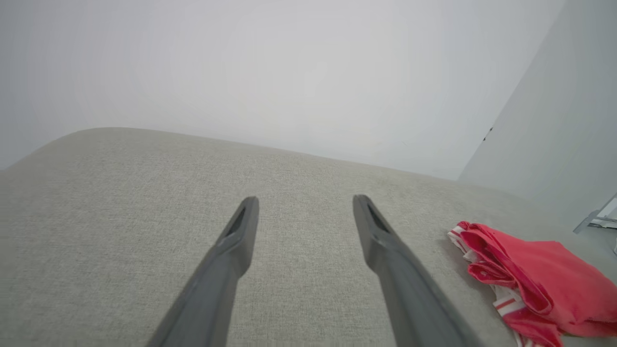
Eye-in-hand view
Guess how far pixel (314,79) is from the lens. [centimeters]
The camera is 60.0 cm from pixel (314,79).
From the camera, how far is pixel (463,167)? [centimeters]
80.9 cm.
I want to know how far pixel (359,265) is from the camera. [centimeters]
26.2 cm or so.
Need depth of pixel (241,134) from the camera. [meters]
0.647 m.
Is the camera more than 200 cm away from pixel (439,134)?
No
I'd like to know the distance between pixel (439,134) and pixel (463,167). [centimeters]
About 18.6 cm apart.
